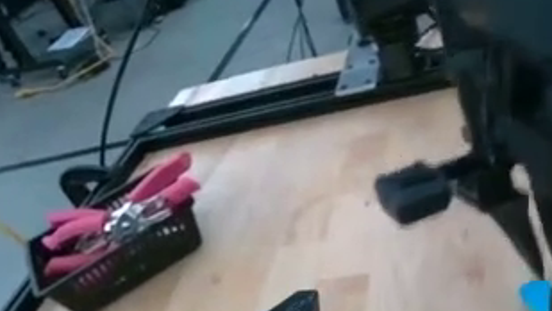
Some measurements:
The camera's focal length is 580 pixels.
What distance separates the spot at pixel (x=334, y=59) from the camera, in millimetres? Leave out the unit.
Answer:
809
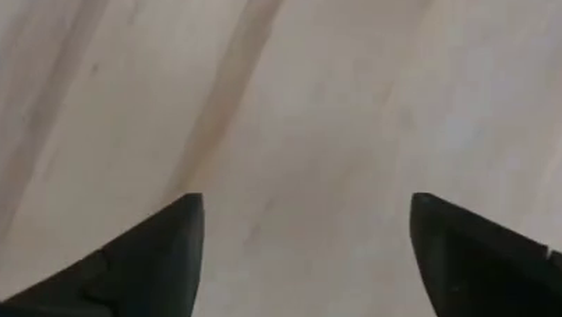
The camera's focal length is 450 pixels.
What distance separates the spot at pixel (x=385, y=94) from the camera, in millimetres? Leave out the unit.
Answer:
153
